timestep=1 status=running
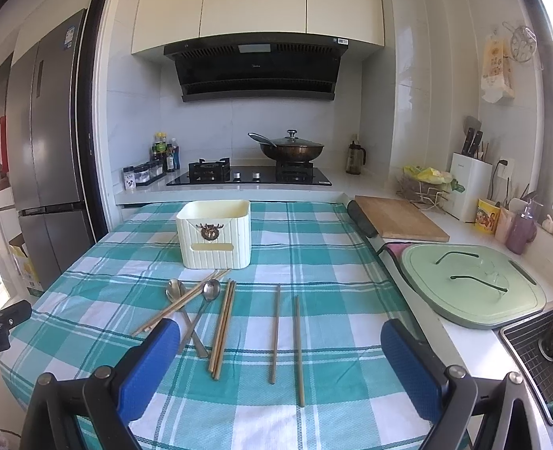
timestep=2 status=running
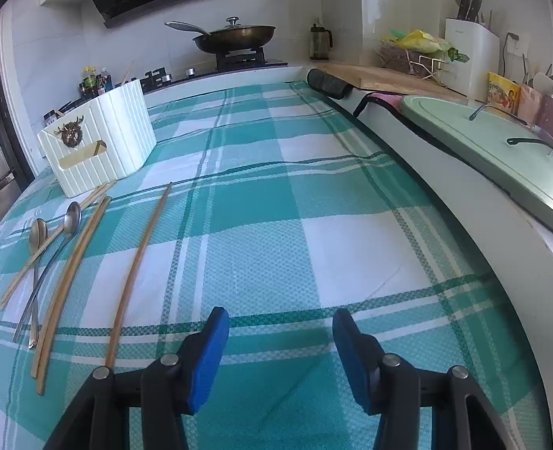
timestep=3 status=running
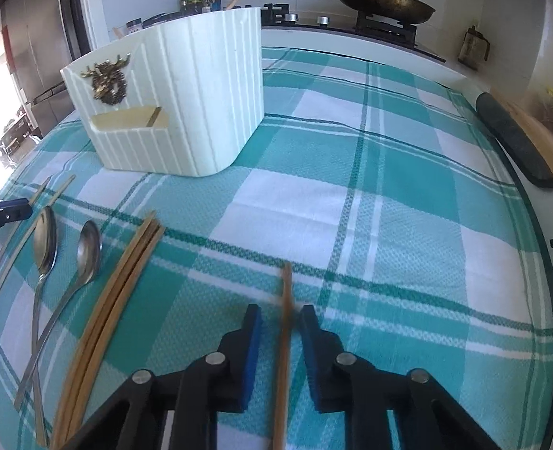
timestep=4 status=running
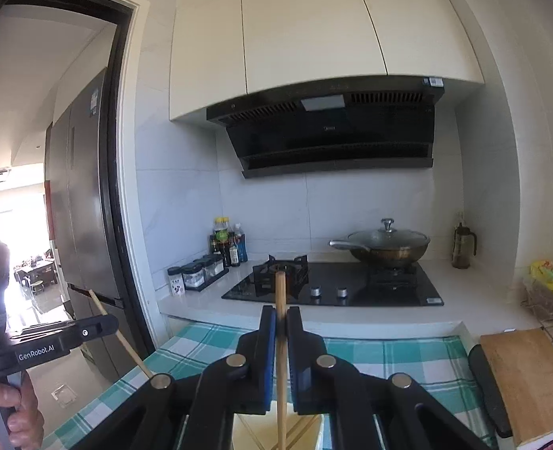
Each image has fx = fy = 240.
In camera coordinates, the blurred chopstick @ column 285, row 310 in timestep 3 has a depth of 12.3 centimetres.
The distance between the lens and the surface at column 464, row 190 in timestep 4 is 88.6 centimetres.
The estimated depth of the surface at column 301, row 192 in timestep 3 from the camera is 17.5 centimetres.
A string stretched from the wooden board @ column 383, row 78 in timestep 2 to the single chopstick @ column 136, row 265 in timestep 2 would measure 40.5 centimetres.
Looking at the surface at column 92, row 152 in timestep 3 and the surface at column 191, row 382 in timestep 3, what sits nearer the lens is the surface at column 191, row 382 in timestep 3.
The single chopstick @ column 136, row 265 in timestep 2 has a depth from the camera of 16.8 centimetres.
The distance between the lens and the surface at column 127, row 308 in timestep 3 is 12.2 centimetres.
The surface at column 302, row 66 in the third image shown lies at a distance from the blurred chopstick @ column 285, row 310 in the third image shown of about 42.3 centimetres.
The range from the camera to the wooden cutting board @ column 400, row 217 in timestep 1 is 64.9 centimetres.
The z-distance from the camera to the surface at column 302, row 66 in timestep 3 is 37.6 centimetres.
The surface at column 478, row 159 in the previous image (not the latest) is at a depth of 21.6 centimetres.
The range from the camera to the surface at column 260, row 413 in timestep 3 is 9.0 centimetres.
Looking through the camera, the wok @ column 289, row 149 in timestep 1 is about 106.0 centimetres away.
